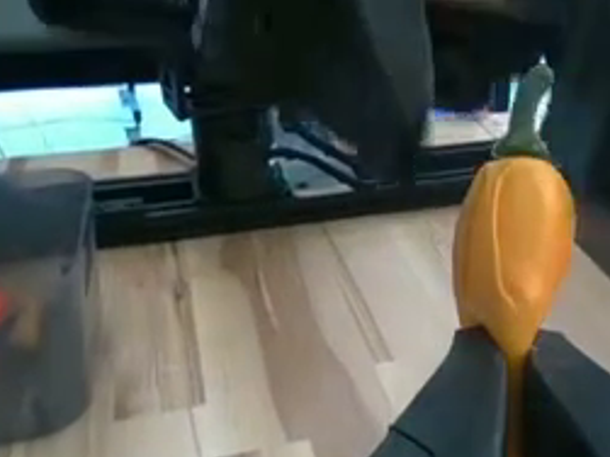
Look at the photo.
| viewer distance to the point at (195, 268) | 53cm |
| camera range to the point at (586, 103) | 12cm |
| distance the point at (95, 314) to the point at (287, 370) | 11cm |
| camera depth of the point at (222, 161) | 57cm |
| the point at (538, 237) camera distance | 10cm |
